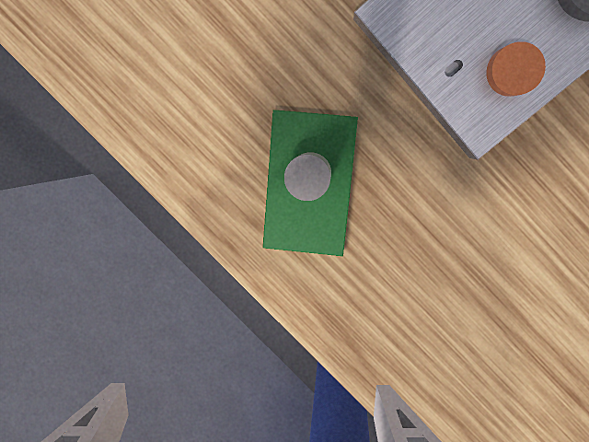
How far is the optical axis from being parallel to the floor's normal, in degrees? 12 degrees.
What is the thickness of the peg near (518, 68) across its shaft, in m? 0.022 metres.
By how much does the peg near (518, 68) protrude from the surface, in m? 0.009 metres.
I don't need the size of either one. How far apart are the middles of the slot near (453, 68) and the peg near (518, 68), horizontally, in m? 0.025 metres.
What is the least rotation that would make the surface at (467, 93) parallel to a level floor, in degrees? 0 degrees.
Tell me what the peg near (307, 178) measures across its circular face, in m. 0.021 metres.
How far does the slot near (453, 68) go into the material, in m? 0.008 metres.
